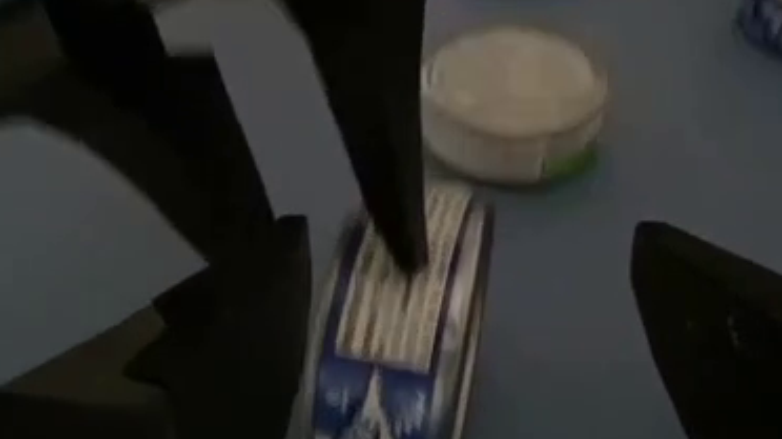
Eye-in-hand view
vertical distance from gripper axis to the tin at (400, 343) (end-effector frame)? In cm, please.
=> 4.3 cm down
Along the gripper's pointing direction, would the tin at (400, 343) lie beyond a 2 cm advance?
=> yes
